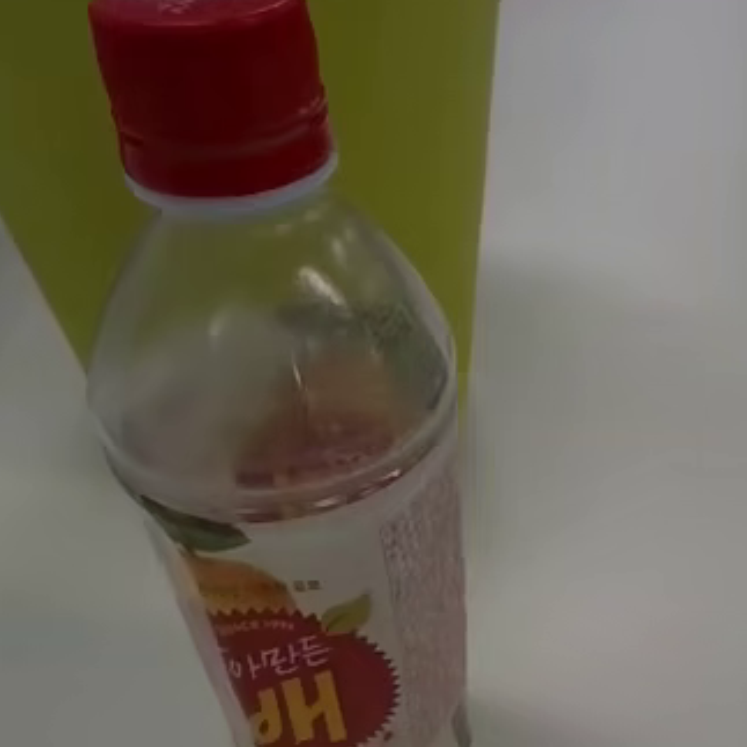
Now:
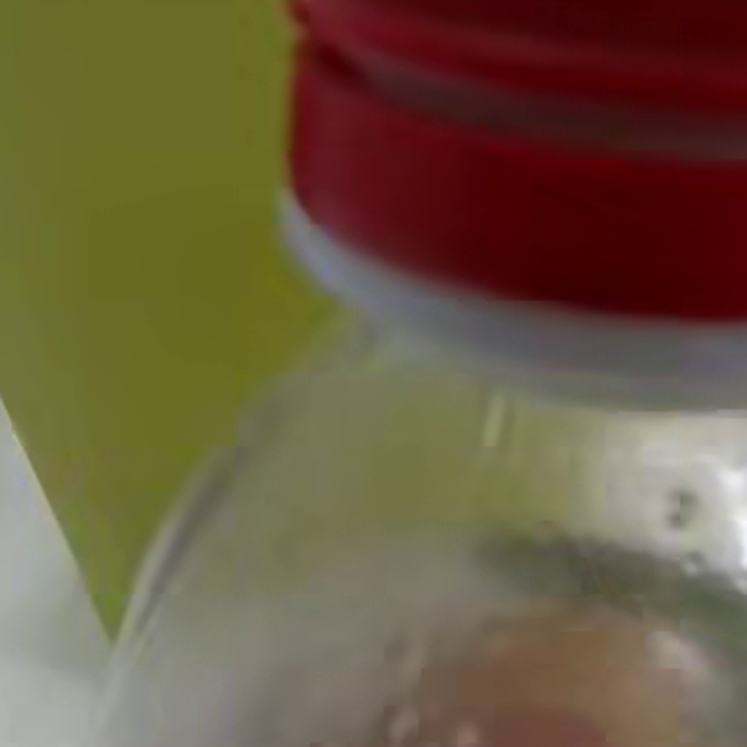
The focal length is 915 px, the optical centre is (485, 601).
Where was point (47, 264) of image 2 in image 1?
[56, 176]
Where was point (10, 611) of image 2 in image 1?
[49, 441]
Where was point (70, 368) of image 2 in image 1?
[78, 246]
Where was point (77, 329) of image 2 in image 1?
[80, 218]
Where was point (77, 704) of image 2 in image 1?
[108, 497]
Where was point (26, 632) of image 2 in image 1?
[63, 454]
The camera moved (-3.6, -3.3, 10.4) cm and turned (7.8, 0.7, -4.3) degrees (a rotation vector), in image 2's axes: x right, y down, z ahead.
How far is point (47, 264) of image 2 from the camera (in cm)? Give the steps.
Same point in image 1: (56, 176)
Lens distortion: too large to triangulate
Depth ≈ 16.7 cm
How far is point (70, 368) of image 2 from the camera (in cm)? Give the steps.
Same point in image 1: (78, 246)
Lens distortion: small
With the camera's turn undone = (78, 246) rotated by (-7.8, -0.7, 4.3) degrees = (105, 353)
Shift in x = 105 − 70 = 35 px
Pixels from centre = 105 − 485 = -380 px
Depth = (focal length × move right − pixels from centre × move ahead) ÷ shift = (915 × (-3.6) − (-380) × 10.4) ÷ 35 = (-3294 − (-3952)) ÷ 35 = 658 ÷ 35 = 18.8 cm
